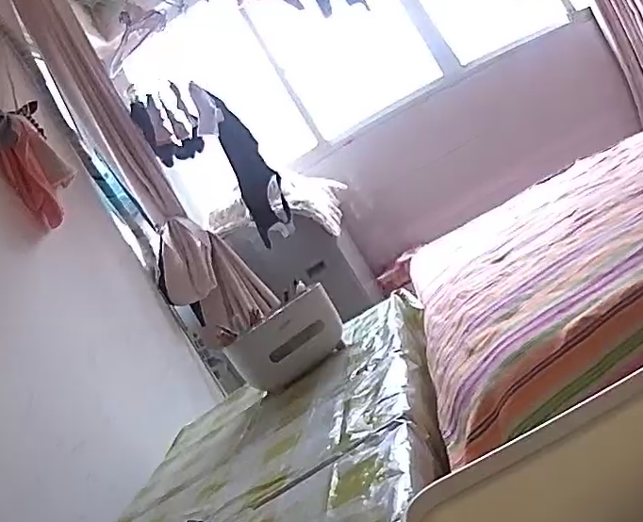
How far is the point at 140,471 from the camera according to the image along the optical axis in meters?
1.30

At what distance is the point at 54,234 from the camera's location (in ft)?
5.11

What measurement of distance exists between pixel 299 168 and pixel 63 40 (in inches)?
54.14

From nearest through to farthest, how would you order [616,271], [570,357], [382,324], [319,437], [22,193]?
[570,357], [616,271], [319,437], [382,324], [22,193]

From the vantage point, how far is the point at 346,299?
2.43 metres

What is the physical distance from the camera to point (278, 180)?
228.8cm

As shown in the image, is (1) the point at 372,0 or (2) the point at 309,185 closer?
(2) the point at 309,185

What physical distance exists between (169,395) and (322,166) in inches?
63.65

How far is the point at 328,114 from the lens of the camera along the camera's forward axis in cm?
294.4

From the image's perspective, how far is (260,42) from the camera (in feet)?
9.61

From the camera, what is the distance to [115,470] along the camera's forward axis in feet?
3.99

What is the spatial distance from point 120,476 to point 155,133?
4.431 ft

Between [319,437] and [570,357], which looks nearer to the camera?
[570,357]

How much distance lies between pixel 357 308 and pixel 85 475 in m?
1.49

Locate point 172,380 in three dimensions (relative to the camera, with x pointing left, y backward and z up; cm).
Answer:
(46.8, -171.9, -34.5)

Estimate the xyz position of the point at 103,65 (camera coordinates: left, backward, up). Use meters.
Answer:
(0.896, -2.119, 0.800)

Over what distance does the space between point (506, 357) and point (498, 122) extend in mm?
2620

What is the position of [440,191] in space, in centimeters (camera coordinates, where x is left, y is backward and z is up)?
(-58.8, -287.6, 35.7)

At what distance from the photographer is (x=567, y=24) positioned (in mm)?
2723

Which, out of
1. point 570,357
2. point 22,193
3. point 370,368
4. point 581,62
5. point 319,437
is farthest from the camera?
point 581,62

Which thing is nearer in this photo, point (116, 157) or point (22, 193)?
point (22, 193)

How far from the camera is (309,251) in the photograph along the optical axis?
238.0cm

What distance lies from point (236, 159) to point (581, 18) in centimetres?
195.2
